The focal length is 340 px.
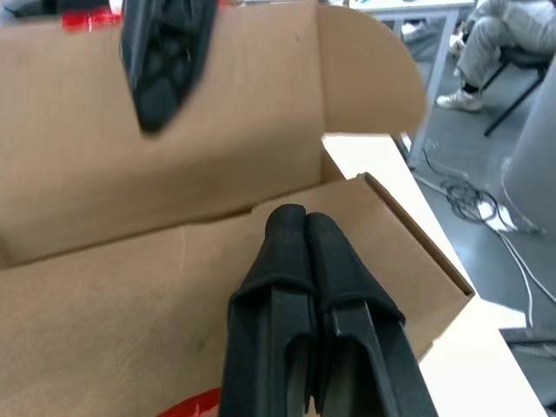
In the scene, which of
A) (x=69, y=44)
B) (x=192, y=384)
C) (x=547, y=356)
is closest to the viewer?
(x=192, y=384)

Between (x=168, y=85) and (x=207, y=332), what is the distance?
94 millimetres

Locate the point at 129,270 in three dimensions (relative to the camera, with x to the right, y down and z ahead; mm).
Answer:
(-50, 21, 116)

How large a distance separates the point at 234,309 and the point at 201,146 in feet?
0.335

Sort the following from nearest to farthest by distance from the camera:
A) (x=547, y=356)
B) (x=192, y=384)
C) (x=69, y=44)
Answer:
1. (x=192, y=384)
2. (x=69, y=44)
3. (x=547, y=356)

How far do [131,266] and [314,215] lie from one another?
2.58 inches

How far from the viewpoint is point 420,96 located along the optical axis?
0.143 m

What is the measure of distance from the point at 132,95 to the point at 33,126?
43 millimetres

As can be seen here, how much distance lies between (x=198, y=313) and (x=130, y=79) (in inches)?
3.63

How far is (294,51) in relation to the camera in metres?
0.147

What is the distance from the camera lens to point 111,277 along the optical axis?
114 millimetres

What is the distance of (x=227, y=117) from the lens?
14.9 cm

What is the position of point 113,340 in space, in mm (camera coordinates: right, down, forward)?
(-48, 39, 99)

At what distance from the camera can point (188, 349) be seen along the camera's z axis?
0.096 m

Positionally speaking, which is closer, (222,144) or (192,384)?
(192,384)

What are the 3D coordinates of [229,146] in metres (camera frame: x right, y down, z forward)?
(-0.021, -0.028, 0.154)

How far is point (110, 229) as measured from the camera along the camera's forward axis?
0.505 feet

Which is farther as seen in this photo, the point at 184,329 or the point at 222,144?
the point at 222,144

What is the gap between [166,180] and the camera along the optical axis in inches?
5.95

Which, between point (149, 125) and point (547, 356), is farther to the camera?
point (547, 356)

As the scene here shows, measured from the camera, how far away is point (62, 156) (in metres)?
0.142

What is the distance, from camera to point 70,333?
0.335ft

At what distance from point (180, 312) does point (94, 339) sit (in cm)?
2.6
